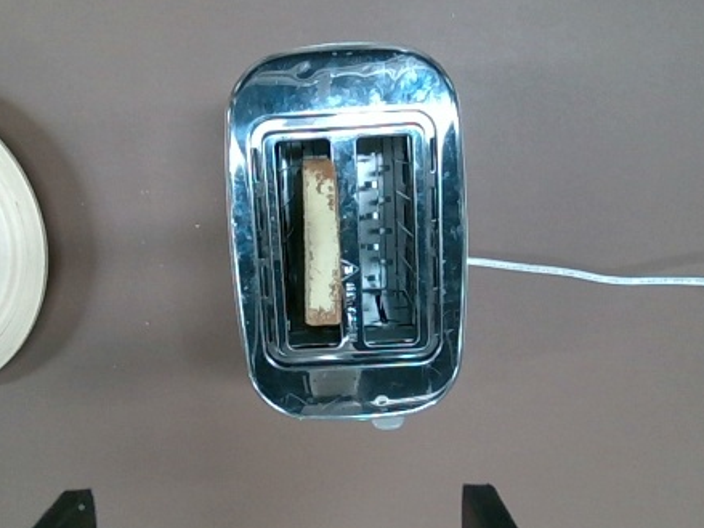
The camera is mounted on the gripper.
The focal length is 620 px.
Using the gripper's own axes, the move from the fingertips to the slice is 0.4 inches right, 2.1 inches up and 8.9 inches forward.
